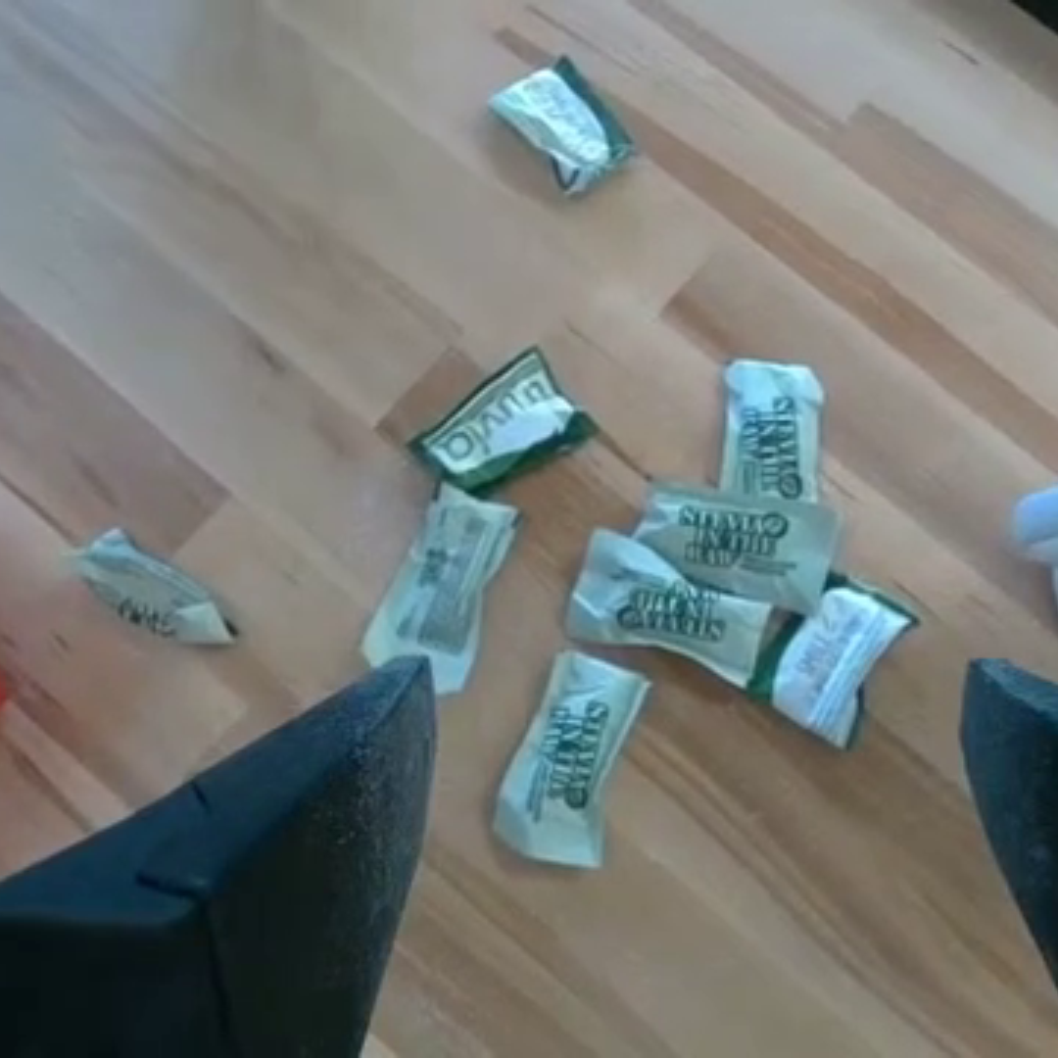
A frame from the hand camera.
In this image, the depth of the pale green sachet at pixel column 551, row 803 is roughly 28 cm.
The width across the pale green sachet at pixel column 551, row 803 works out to 3 cm.
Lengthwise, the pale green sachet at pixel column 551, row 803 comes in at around 6 cm.
